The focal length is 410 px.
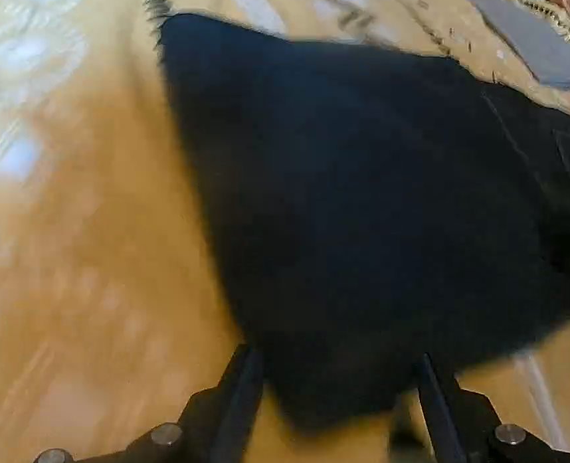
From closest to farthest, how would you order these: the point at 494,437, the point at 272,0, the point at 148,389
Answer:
the point at 494,437, the point at 148,389, the point at 272,0

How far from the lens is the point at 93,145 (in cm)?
17.7

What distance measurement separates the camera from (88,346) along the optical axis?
0.126 meters

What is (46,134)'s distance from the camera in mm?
172

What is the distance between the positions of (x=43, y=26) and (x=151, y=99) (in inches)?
4.85

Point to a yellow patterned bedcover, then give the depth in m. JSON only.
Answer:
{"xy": [15, 208], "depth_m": 0.146}

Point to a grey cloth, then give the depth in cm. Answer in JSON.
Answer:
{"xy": [535, 35], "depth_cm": 67.8}

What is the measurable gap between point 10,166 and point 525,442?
21.1cm

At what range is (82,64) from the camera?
0.685ft

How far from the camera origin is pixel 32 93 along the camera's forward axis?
0.604 ft

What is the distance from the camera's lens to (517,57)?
589mm

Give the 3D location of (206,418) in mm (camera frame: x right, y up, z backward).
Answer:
(-19, -41, -84)

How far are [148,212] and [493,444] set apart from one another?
0.486 feet

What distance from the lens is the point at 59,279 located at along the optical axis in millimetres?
137

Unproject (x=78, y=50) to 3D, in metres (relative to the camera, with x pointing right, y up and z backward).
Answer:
(-0.134, 0.113, -0.216)

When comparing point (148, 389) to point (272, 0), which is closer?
point (148, 389)

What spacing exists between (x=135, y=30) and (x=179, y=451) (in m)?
0.264

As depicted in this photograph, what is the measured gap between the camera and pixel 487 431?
72mm

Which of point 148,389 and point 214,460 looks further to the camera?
point 148,389
